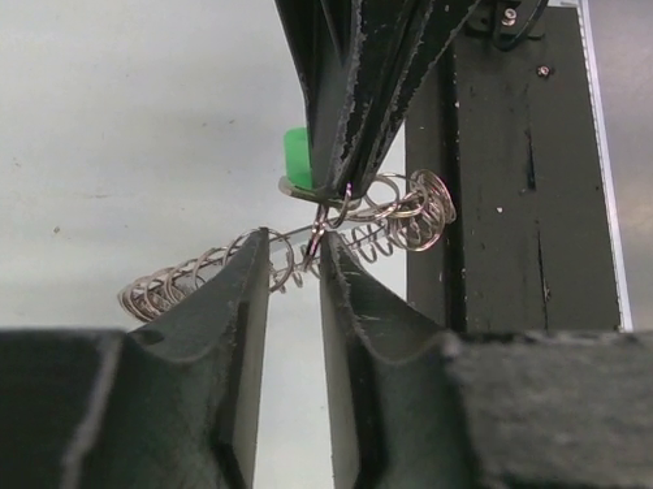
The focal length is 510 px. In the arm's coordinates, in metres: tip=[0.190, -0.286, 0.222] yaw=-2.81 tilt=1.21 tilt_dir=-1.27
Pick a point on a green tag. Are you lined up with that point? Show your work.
Green tag: pixel (298, 171)
Where the gripper would land if lowered straight down: (268, 305)
Offset right in the image ≈ 0.001 m
Offset up in the image ≈ 0.019 m
Image right, in the arm's axes = (cos(yaw), sin(yaw)) = (cos(-2.81), sin(-2.81)) = (-0.946, -0.326)
Image up, in the arm's axes = (-sin(yaw), cos(yaw)) = (0.326, -0.946)
Move = offset right × image right + offset up × image up = 0.001 × (-0.946, -0.326) + 0.019 × (0.326, -0.946) = (0.005, -0.018) m
New position = tip + move = (0.190, -0.286) + (0.005, -0.018) = (0.195, -0.304) m
Length of the move = √(0.005² + (-0.018)²) = 0.019 m
Lined up (within 0.02 m)? 0.019 < 0.02, so yes
